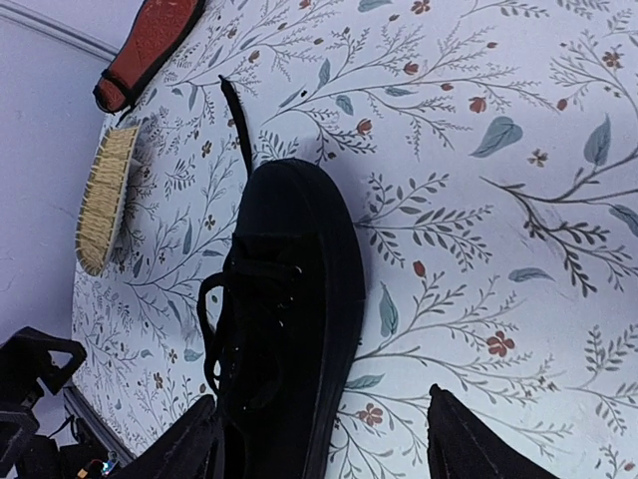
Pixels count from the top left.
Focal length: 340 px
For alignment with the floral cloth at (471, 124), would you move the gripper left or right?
I'm going with right.
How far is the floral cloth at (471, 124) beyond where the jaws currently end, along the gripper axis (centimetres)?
That'd be 12.9 centimetres.
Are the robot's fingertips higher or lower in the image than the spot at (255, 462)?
The robot's fingertips are higher in the image.
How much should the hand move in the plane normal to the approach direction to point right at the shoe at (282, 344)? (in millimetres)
It's 22 millimetres to the left and 46 millimetres down in the gripper's frame.
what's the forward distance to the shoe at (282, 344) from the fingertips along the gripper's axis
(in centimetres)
The shoe at (282, 344): 8.0 centimetres.
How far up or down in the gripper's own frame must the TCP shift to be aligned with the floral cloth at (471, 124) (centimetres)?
Move the gripper 7.1 centimetres up.
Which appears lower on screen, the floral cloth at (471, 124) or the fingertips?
The fingertips are lower in the photo.
